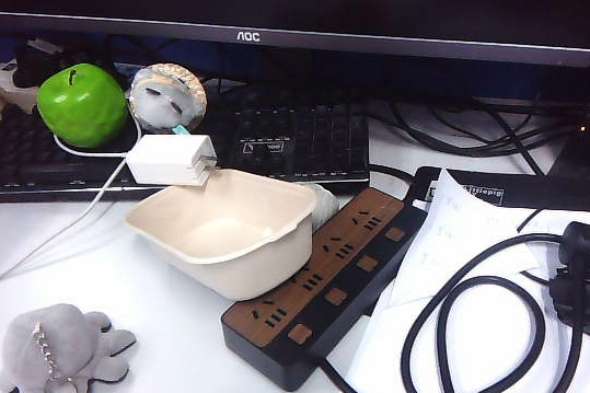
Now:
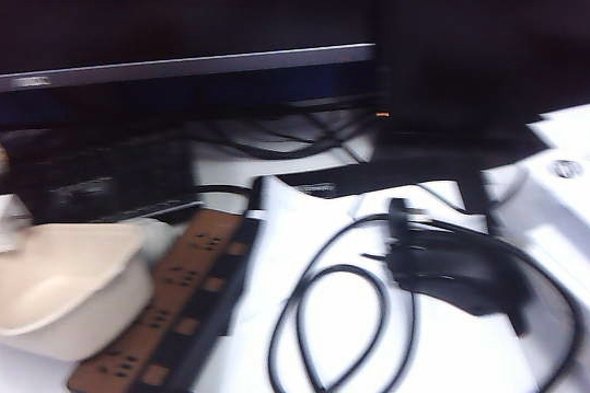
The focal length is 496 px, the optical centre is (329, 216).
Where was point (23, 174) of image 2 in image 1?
[216, 120]
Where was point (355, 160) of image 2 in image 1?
[532, 171]
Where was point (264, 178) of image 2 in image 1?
[431, 170]
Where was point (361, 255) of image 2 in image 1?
[522, 273]
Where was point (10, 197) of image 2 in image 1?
[204, 138]
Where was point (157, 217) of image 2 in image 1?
[324, 185]
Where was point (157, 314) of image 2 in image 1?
[309, 277]
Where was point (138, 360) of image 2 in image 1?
[286, 315]
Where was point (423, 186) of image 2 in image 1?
out of view
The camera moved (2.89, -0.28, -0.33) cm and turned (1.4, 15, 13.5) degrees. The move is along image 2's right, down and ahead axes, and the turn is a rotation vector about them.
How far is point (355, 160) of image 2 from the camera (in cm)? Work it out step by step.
In image 1: (532, 171)
Lens distortion: small
With the camera's turn undone = (532, 171) rotated by (-1.4, -15, -13.5) degrees = (380, 157)
Shift in x = 380 - 355 = 25 px
Pixels from centre = 380 - 329 = 51 px
Depth = (focal length × move right - pixels from centre × move ahead) / shift = (496 × 2.89 - 51 × (-0.33)) / 25 = (1433.44 - (-16.83)) / 25 = 1450.27 / 25 = 58.0 cm
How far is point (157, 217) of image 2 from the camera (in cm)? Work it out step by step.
In image 1: (324, 185)
Lens distortion: small
With the camera's turn undone = (324, 185) rotated by (-1.4, -15, -13.5) degrees = (186, 214)
Shift in x = 186 - 157 = 29 px
Pixels from centre = 186 - 329 = -143 px
Depth = (focal length × move right - pixels from centre × move ahead) / shift = (496 × 2.89 - (-143) × (-0.33)) / 29 = (1433.44 - 47.19) / 29 = 1386.25 / 29 = 47.8 cm
